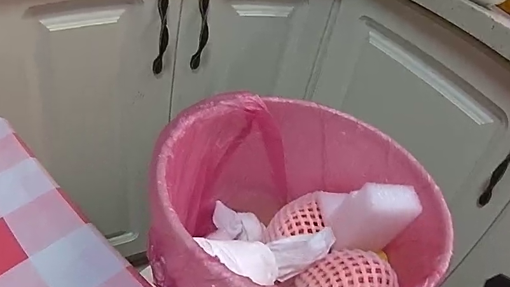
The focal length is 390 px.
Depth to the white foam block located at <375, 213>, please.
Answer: 0.30 m.
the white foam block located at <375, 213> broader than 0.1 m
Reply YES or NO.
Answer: NO.
